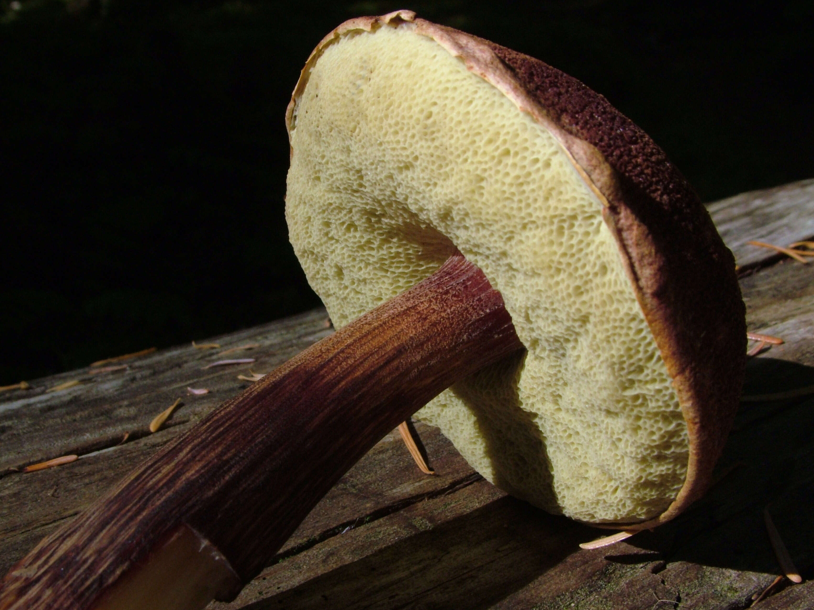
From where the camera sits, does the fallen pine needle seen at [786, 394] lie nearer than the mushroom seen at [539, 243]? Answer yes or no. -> No
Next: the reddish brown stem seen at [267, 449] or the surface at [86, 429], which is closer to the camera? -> The reddish brown stem seen at [267, 449]
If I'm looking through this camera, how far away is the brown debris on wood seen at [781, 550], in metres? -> 0.178 metres
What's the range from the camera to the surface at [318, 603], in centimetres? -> 16.9 centimetres
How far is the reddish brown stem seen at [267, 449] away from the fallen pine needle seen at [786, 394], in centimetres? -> 13.2 centimetres
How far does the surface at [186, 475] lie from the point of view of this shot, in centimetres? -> 14.6 centimetres
